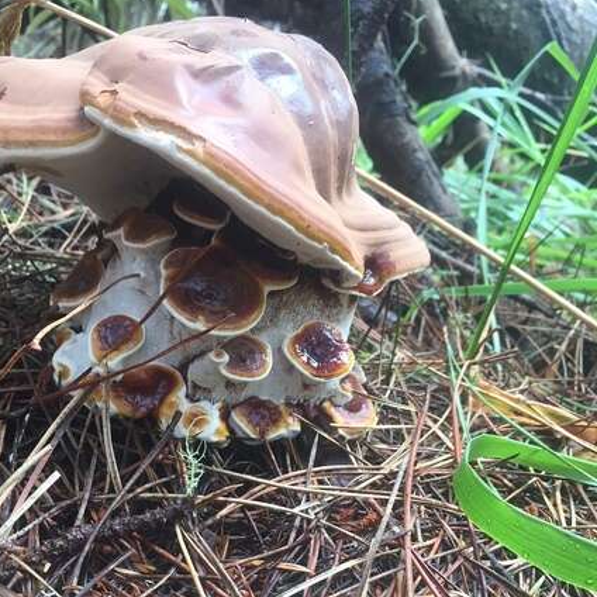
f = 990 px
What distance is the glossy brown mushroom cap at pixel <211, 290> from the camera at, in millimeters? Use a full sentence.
Relative to the camera, the glossy brown mushroom cap at pixel <211, 290> sits at a depth of 352 millimeters.
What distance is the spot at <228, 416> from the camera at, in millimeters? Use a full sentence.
Relative to the camera, the spot at <228, 416> sits at a depth of 371 millimeters.
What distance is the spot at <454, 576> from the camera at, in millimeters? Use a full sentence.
Relative to the camera, the spot at <454, 576> sits at a depth of 354 millimeters.
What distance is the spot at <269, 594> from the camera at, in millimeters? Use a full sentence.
Relative to the camera, the spot at <269, 594> sits at a depth of 334 millimeters.
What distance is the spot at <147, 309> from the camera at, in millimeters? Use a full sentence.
Relative to the camera, the spot at <147, 309> sits at a depth of 366 millimeters.
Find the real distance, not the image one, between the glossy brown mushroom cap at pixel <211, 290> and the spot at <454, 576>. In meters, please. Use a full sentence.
Taking depth into account, the glossy brown mushroom cap at pixel <211, 290> and the spot at <454, 576> are 0.133 meters apart.
